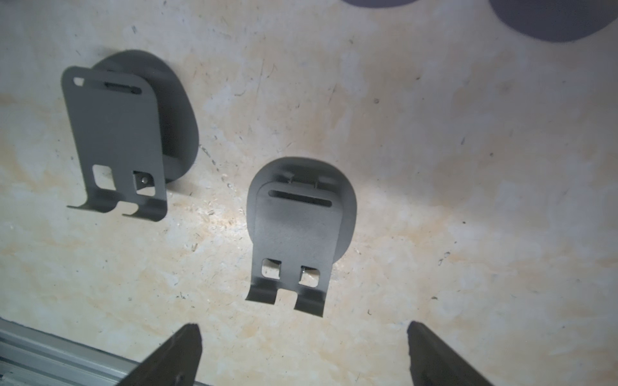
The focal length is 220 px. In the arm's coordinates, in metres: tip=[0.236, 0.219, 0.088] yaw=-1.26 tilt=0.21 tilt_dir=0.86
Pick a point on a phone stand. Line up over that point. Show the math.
Phone stand: pixel (296, 233)
Going straight down, the gripper lands at: (315, 255)
Error right in the image ≈ -0.014 m
Error up in the image ≈ 0.015 m
Image right, in the arm's axes = (cos(yaw), sin(yaw)) = (cos(-1.26), sin(-1.26)) = (0.306, -0.952)
Image up, in the arm's axes = (-sin(yaw), cos(yaw)) = (0.952, 0.306)
Move = error right × image right + error up × image up = -0.014 × (0.306, -0.952) + 0.015 × (0.952, 0.306) = (0.010, 0.018) m
New position = tip + move = (0.236, 0.219) + (0.010, 0.018) = (0.246, 0.237) m
Length of the move = √(0.010² + 0.018²) = 0.021 m
Lined up to begin with (within 0.02 m)? 0.021 ≥ 0.02, so no
